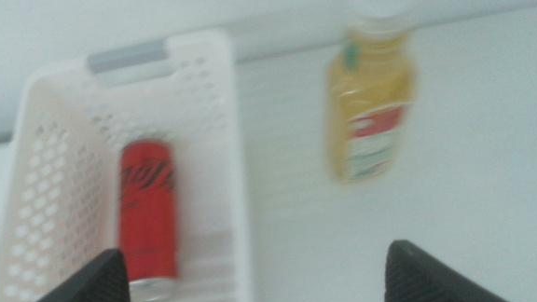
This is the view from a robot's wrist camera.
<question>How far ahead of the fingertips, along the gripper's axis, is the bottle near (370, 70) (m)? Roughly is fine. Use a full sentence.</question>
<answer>The axial distance from the jaws to the bottle near (370, 70) is 0.19 m.</answer>
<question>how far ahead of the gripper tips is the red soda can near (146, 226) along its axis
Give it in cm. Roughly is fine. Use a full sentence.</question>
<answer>The remaining forward travel before the fingers are even with the red soda can near (146, 226) is 22 cm.</answer>
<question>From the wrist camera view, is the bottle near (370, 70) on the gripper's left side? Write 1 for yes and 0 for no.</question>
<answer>0</answer>
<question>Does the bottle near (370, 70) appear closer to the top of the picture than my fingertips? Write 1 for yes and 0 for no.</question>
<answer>1.</answer>
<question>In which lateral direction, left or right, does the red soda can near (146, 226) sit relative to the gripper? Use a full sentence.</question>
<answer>To reach the red soda can near (146, 226), the hand has to go left.</answer>
